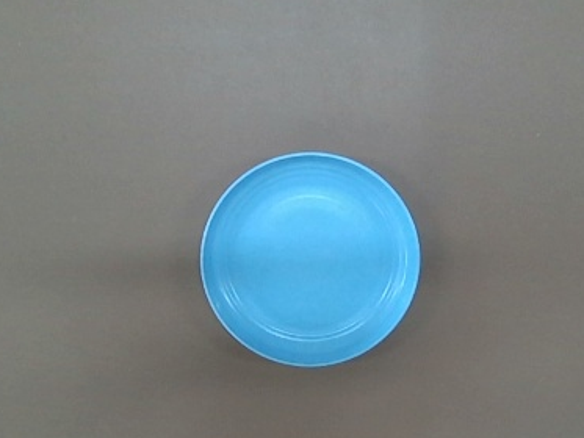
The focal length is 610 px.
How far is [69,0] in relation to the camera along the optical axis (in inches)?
21.33

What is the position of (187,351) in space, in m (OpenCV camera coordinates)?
(-0.102, 0.129, 0.584)

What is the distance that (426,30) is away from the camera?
1.785 feet

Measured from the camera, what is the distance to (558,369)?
0.59m

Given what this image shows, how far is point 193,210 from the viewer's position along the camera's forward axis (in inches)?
22.25

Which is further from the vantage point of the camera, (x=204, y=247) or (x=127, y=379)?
(x=127, y=379)

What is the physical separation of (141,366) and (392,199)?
0.948ft

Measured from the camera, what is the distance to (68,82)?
55.0 cm

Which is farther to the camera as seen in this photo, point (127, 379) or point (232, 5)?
point (127, 379)

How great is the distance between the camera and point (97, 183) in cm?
56.2

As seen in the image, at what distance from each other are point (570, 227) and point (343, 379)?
0.26 m

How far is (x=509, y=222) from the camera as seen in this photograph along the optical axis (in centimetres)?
56.6

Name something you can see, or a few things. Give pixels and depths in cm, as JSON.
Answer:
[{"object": "blue plate", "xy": [310, 262], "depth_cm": 56.3}]

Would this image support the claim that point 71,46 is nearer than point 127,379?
Yes

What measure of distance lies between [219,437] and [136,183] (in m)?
0.26

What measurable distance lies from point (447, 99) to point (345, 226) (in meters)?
0.15

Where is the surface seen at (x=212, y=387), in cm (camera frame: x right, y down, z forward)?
(-7.8, 16.6, 58.9)

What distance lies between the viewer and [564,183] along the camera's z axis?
1.843 ft
